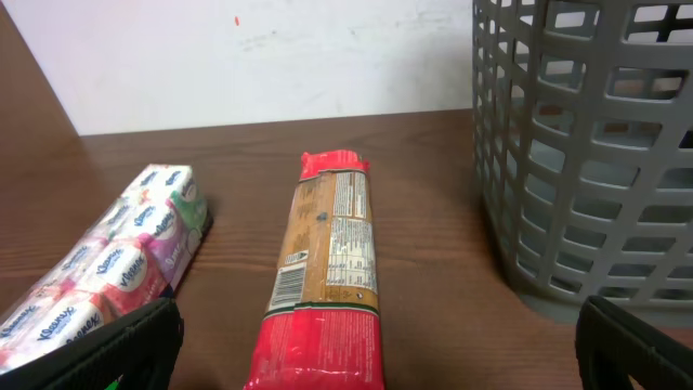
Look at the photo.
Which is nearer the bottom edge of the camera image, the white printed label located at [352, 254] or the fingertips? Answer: the fingertips
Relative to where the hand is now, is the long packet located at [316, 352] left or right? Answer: left
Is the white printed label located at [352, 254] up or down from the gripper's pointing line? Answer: down
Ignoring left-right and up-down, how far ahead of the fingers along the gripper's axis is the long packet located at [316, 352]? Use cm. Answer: 9.1 cm
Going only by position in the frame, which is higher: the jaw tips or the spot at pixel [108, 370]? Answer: the jaw tips
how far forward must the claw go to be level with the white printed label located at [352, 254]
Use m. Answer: 0.178 m
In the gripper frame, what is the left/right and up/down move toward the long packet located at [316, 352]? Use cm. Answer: left by 2.1 cm, then down by 12.2 cm
